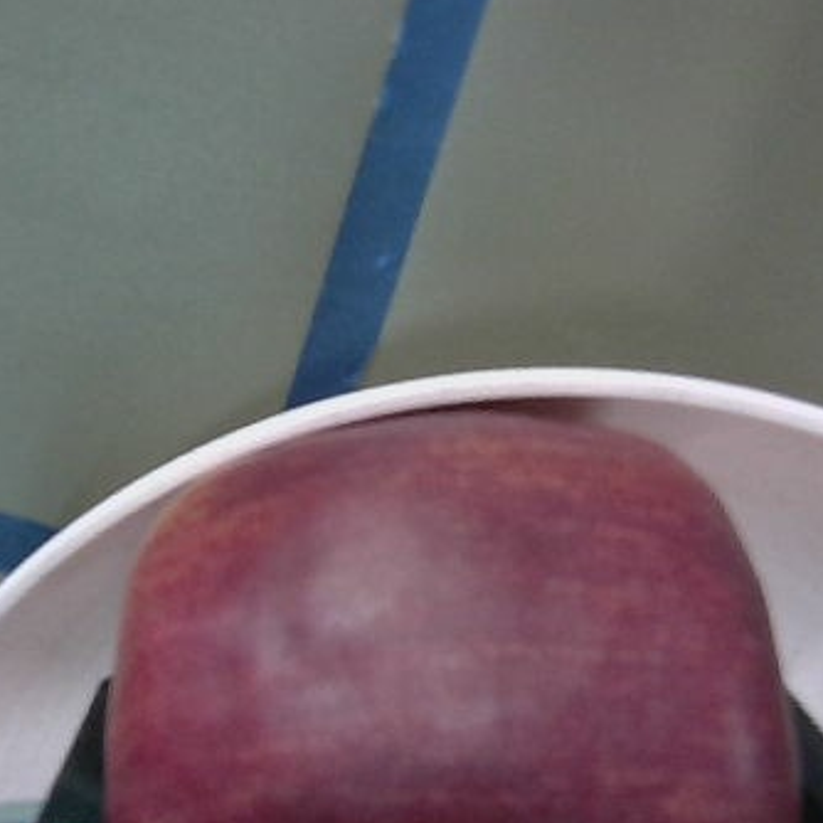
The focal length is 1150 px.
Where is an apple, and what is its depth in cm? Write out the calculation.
Location: (452, 779)
Opposite edges: (109, 726), (789, 726)
Apparent span = 789 - 109 = 680 px
True span ≈ 7.2 cm
Distance from the camera = focal length * true span / apparent span = 1150 * 7.2 / 680 = 12.2 cm
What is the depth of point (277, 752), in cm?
11.3
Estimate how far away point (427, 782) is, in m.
0.111
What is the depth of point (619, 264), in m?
0.157
